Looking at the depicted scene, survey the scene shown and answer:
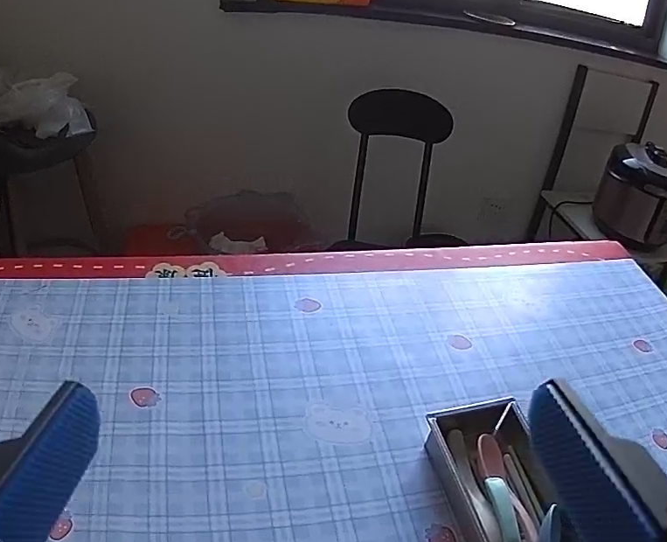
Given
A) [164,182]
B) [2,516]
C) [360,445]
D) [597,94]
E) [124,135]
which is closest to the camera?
[2,516]

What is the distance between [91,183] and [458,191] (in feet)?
3.470

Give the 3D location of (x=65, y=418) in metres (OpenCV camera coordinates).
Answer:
(-0.053, 0.030, 0.095)

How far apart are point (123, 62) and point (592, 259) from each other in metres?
1.090

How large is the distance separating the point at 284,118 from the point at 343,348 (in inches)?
34.86

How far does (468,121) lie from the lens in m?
1.465

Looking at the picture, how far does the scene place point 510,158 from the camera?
1.582 meters

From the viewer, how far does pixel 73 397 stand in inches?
3.94

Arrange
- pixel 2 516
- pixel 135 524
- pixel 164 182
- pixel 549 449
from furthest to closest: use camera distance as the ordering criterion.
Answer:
pixel 164 182 > pixel 135 524 > pixel 549 449 > pixel 2 516

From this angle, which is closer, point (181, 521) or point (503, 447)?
point (181, 521)

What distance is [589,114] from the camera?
1.542 metres

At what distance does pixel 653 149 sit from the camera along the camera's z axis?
4.480 feet

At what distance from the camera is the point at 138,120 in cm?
123.5

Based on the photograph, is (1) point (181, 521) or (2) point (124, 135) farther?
(2) point (124, 135)

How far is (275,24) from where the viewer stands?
118.0cm

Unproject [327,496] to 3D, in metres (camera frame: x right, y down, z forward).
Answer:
(-0.004, 0.197, 0.443)

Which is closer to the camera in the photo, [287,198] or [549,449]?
[549,449]

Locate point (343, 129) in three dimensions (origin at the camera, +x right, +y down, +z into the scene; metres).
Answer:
(0.029, -0.372, 1.389)

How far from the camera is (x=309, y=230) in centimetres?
146.5

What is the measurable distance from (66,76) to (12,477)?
3.752 ft

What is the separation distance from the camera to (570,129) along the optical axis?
154.9 cm

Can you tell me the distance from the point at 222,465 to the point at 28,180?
1098 millimetres

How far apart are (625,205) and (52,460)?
158.5cm
